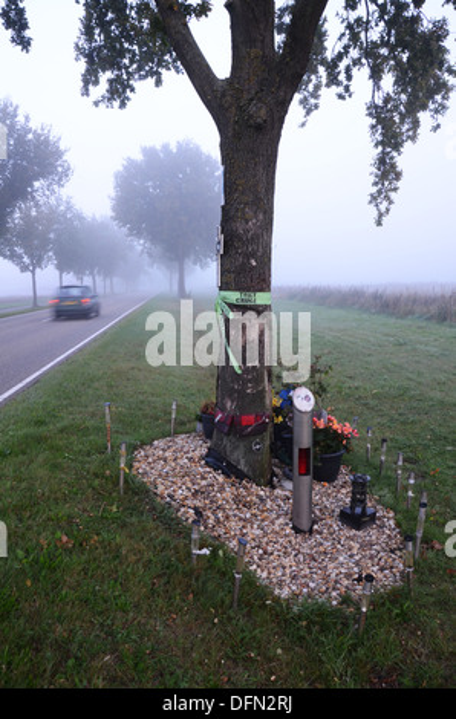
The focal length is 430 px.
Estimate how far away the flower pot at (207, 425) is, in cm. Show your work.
Endpoints: (207, 414), (207, 439)
Physical span ≈ 31.0 cm
Span in pixels = 439 - 414 = 25 px
Depth = focal length × physical span / span in pixels = 430 × 31.0 / 25 = 533.2 cm
